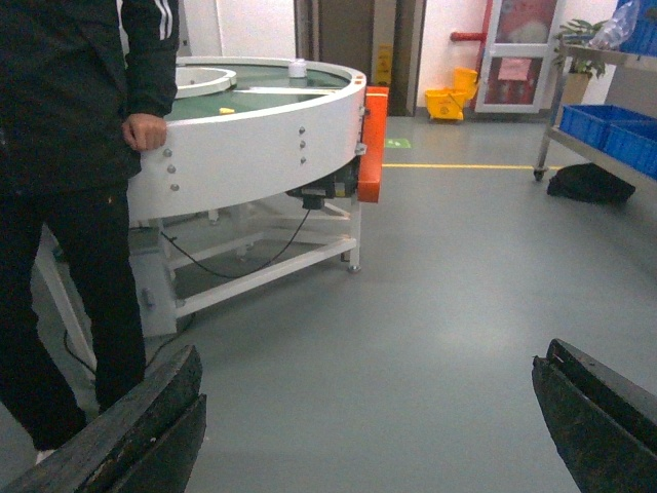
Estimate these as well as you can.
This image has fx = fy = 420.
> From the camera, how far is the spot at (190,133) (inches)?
~39.9 inches
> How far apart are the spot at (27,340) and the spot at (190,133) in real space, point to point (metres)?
~0.589 metres
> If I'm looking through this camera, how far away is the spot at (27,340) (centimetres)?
~89.6 centimetres
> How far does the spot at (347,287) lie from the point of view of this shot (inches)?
~74.0 inches
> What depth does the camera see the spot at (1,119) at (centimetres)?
~72.3 centimetres
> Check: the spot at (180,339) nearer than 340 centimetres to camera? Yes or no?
yes
